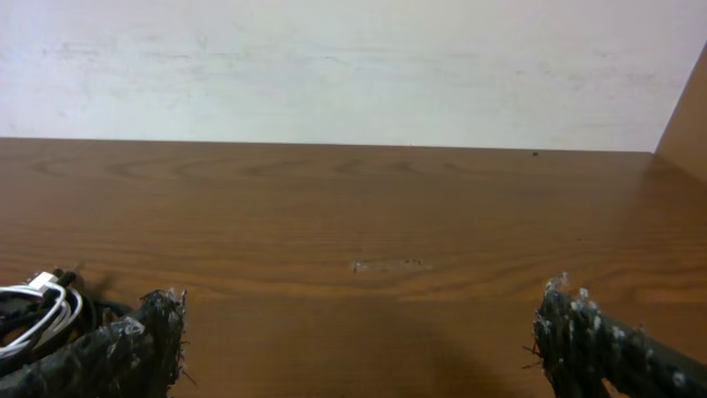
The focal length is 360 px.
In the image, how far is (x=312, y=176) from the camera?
51.8cm

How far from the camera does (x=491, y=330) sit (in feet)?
0.972

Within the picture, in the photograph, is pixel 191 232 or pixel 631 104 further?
pixel 631 104

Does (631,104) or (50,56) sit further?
(631,104)

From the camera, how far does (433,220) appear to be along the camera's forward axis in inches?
16.96

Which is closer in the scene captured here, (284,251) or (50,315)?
(50,315)

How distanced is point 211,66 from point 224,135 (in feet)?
0.366

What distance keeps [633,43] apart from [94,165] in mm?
827

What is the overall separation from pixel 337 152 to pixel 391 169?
10.3 cm

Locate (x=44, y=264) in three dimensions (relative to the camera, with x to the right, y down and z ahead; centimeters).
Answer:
(-29.5, 6.5, 34.3)

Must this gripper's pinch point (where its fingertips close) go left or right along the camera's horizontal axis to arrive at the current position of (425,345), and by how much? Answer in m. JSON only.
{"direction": "right", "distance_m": 0.060}

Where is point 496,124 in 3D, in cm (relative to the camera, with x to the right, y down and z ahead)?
(24.6, -12.2, 60.1)

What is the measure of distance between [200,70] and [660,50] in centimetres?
70.5

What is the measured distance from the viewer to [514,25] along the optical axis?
0.524 metres

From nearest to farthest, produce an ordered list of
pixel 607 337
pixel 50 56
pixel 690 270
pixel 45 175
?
pixel 607 337, pixel 690 270, pixel 45 175, pixel 50 56

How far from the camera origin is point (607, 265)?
370 mm

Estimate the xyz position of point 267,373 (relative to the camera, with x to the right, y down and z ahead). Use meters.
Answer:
(-0.059, 0.127, 0.258)

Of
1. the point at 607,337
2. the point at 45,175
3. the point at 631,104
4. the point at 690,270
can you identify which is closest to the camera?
the point at 607,337

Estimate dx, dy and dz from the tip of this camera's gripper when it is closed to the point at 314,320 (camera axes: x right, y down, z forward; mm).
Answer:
(-30, 68, 206)

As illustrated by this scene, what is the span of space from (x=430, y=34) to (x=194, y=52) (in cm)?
35.4

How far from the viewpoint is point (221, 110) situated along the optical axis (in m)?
0.583

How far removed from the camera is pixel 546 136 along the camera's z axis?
2.011 ft

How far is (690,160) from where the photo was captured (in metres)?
0.568

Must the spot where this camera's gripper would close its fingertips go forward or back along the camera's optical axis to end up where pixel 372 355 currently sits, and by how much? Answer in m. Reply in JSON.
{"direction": "forward", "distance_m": 0.179}

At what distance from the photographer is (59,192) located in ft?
1.492

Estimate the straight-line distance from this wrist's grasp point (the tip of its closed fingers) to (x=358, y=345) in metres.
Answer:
0.203

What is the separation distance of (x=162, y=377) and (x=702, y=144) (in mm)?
762
